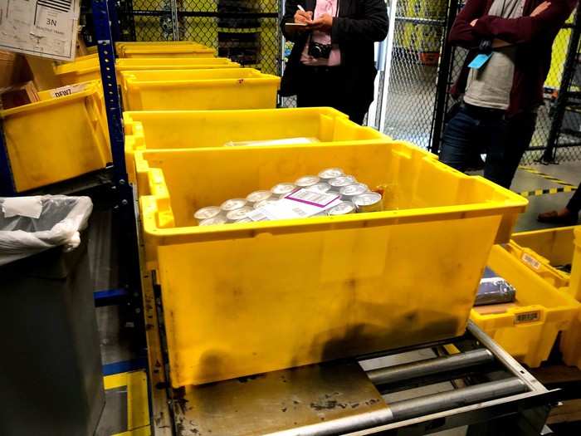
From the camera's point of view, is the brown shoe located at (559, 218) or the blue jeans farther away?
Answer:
The brown shoe.
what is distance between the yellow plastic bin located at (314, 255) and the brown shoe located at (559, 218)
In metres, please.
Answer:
About 2.46 m.
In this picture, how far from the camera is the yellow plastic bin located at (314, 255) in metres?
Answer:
1.25 m, roughly.
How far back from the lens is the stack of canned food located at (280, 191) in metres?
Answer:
1.53 m or so.
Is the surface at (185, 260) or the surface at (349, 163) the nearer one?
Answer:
The surface at (185, 260) is in front.
